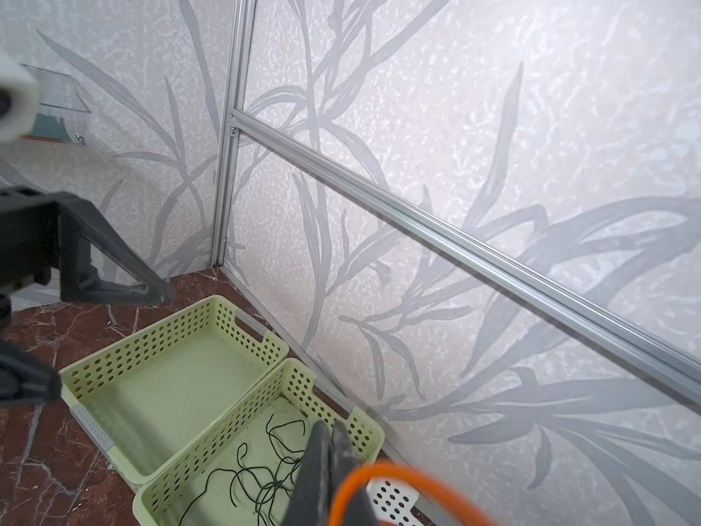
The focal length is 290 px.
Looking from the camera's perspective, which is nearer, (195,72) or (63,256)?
(63,256)

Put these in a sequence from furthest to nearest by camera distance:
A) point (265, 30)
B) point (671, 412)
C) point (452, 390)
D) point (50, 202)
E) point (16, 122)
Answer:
point (265, 30)
point (452, 390)
point (671, 412)
point (50, 202)
point (16, 122)

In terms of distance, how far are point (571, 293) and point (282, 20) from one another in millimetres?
654

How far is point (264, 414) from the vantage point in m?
0.524

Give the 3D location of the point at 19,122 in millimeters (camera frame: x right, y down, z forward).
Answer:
(-154, -61, 124)

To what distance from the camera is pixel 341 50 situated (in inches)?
20.28

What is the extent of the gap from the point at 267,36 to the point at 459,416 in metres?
0.770

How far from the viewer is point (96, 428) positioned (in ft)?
1.127

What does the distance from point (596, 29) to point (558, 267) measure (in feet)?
0.786

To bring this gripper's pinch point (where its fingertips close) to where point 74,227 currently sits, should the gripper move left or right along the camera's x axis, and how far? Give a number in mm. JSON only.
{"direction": "left", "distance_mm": 163}

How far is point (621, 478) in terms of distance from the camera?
1.273 ft

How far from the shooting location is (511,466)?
46.5 centimetres

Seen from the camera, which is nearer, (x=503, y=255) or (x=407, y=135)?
(x=503, y=255)

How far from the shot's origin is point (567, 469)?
42.1cm

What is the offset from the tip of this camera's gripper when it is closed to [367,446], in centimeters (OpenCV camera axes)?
(3.4, 24.0, 40.9)

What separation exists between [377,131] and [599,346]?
0.412 meters

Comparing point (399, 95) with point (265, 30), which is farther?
point (265, 30)

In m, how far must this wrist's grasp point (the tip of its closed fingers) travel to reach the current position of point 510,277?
0.362

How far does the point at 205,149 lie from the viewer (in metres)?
0.702

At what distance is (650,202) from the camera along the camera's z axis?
1.092 ft

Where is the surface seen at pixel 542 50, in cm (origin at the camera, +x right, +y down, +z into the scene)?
(21.9, -22.8, 36.1)

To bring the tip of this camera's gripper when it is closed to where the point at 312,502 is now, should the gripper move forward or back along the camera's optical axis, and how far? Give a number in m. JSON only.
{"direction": "back", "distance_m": 0.032}

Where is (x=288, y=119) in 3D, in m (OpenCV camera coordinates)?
(-0.133, -0.282, 0.614)

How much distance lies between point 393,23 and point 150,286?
486 millimetres

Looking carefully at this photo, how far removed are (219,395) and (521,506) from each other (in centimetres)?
51.3

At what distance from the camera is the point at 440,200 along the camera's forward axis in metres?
0.461

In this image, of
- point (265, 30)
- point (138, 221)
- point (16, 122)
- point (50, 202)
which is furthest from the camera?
point (138, 221)
